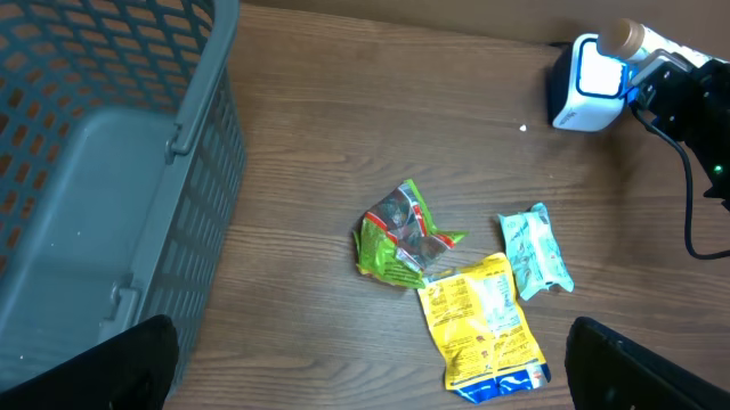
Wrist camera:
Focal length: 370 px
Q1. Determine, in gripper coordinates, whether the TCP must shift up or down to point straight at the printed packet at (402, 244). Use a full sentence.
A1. For pointing at the printed packet at (402, 244), the required vertical shift in the gripper's own frame is down.

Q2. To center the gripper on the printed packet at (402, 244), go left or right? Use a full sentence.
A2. In the photo, the printed packet at (402, 244) is found to the right of the gripper.

